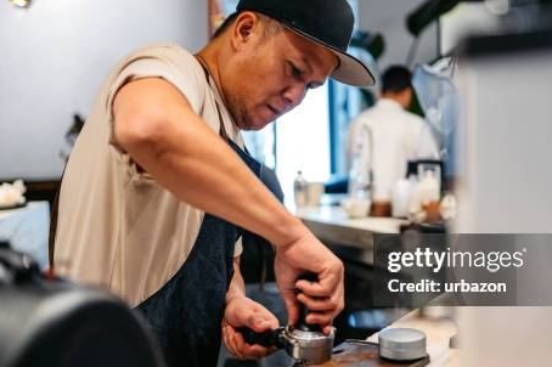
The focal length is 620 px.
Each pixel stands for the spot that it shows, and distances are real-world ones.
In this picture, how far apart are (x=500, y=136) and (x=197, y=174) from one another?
2.20ft

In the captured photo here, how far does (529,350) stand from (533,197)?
123 millimetres

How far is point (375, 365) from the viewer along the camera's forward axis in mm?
1252

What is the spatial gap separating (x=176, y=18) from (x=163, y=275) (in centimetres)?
562

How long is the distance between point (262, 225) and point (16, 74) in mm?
6130

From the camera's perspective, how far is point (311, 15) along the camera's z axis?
1.45 meters

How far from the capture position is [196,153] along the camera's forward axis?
106 cm

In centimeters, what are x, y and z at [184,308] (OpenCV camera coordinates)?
(-23, 32, 159)

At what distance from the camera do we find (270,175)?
2.79 m

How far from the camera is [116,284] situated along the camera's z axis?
147 centimetres

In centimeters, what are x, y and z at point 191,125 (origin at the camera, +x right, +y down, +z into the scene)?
(-14, -10, 107)

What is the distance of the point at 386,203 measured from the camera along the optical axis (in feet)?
12.4

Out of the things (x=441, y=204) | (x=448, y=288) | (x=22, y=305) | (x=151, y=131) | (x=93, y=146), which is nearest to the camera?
(x=22, y=305)

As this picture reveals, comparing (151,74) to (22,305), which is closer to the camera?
(22,305)

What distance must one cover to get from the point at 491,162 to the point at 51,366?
34cm

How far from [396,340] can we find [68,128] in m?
5.87

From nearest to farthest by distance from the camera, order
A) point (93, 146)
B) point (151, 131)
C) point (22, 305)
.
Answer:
point (22, 305) → point (151, 131) → point (93, 146)

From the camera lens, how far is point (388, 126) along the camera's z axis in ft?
14.0

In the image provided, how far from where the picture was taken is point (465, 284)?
1.97 ft

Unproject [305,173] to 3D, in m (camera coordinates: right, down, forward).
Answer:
(0.34, -0.12, 7.03)

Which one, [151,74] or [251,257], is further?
[251,257]

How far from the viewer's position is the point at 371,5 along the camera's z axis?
704 cm

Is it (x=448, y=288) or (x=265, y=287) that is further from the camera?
(x=265, y=287)
